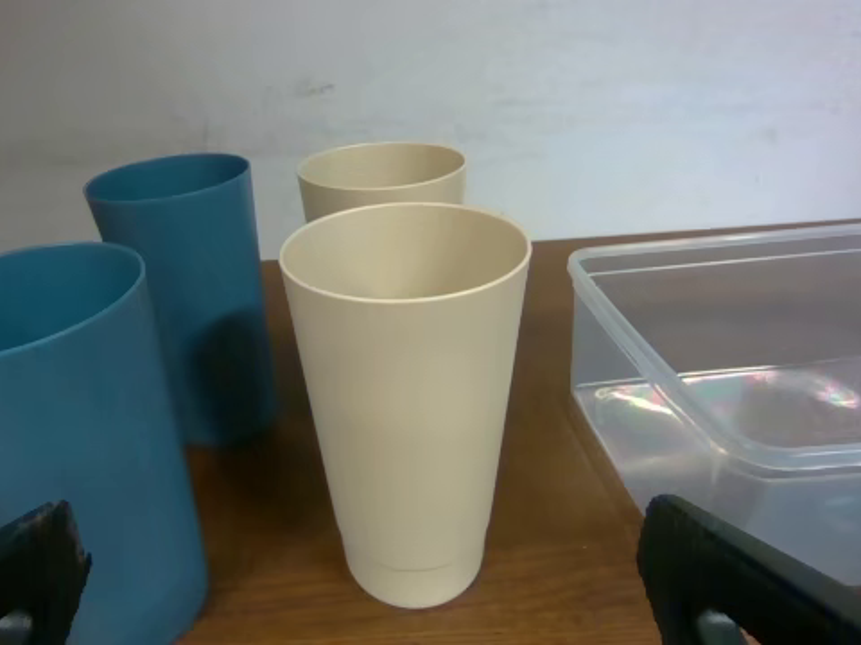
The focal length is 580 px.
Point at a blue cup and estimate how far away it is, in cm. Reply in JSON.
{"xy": [173, 203], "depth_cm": 28.2}
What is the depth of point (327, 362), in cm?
19.9
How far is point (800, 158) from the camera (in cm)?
59.4
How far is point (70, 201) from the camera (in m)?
0.594
